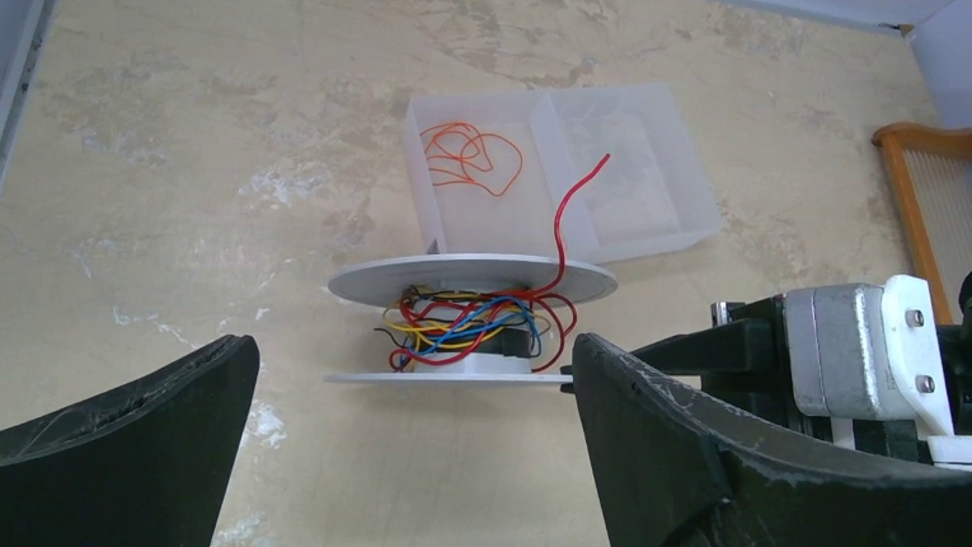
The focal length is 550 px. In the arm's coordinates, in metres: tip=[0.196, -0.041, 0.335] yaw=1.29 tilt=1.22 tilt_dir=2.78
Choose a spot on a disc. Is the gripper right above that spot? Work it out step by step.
Disc: pixel (371, 283)
Going straight down, the gripper lands at: (340, 431)
Gap right in the image ≈ 0.006 m
Gap up in the image ≈ 0.082 m
Image right, in the arm's axes = (cos(yaw), sin(yaw)) = (cos(1.29), sin(1.29)) = (0.277, 0.961)
Image up, in the arm's axes = (-sin(yaw), cos(yaw)) = (-0.961, 0.277)
Move = gap right * image right + gap up * image up = 0.006 * (0.277, 0.961) + 0.082 * (-0.961, 0.277) = (-0.077, 0.028) m
Goal = tip + move = (0.196, -0.041) + (-0.077, 0.028) = (0.119, -0.013) m
Distance to move = sqrt((-0.077)^2 + 0.028^2) = 0.082 m
Lined up (within 0.02 m)? 0.082 >= 0.02, so no
